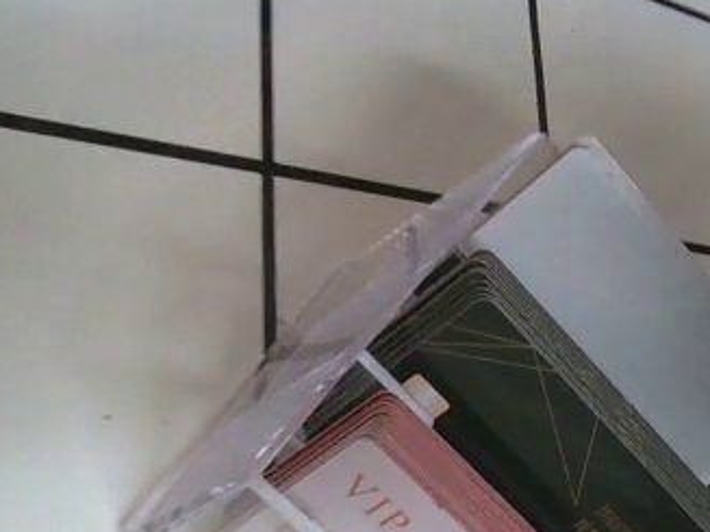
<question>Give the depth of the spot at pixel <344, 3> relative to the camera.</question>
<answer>26.3 cm</answer>
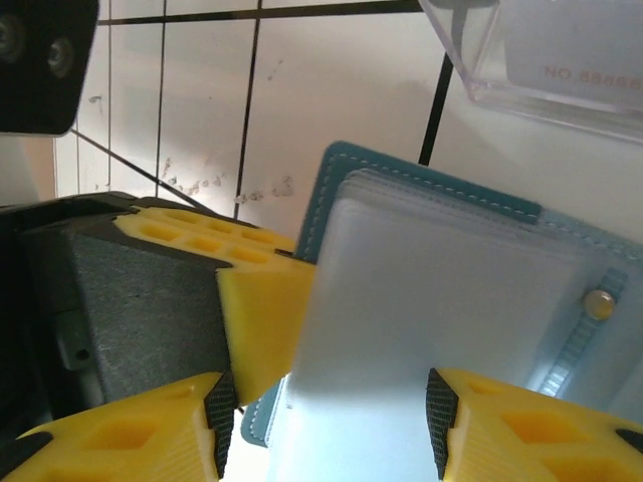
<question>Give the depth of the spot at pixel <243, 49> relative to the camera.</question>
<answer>18.6 cm</answer>
